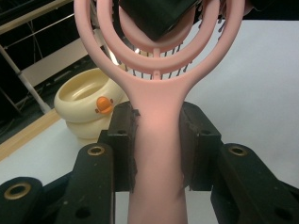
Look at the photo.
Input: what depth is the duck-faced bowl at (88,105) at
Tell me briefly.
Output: It's roughly 25.0 cm from the lens.
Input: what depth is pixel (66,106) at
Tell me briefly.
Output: It's roughly 25.7 cm from the lens.
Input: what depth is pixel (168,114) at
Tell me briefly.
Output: It's roughly 8.6 cm from the lens.
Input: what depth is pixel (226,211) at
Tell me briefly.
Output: It's roughly 6.7 cm from the lens.
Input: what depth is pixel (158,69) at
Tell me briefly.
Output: It's roughly 8.7 cm from the lens.
